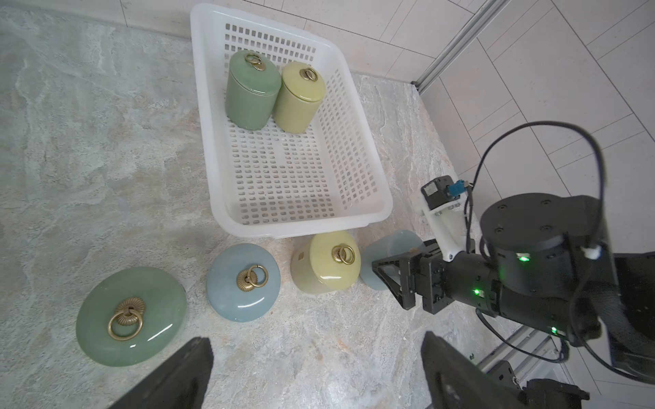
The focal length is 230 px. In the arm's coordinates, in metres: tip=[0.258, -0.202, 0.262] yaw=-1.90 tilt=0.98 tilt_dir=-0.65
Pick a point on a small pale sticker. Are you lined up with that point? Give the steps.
Small pale sticker: at (433, 190)
Spot straight below the gripper: (238, 333)
Offset right in the picture: about 0.193 m
Offset up in the picture: about 0.153 m
Picture right, in the arm's axes = (cos(yaw), sin(yaw)) = (cos(-1.90), sin(-1.90)) = (-0.323, -0.946)
Picture up, in the arm's axes = (-sin(yaw), cos(yaw)) = (0.946, -0.323)
Move = offset right * picture right + offset up * picture up = 0.193 * (-0.323, -0.946) + 0.153 * (0.946, -0.323) = (0.082, -0.232) m
Goal = tip + move = (0.258, -0.202) + (0.082, -0.232) = (0.340, -0.434) m
Length of the move = sqrt(0.082^2 + (-0.232)^2) = 0.246 m
Lined up (within 0.02 m)? 0.246 >= 0.02, so no
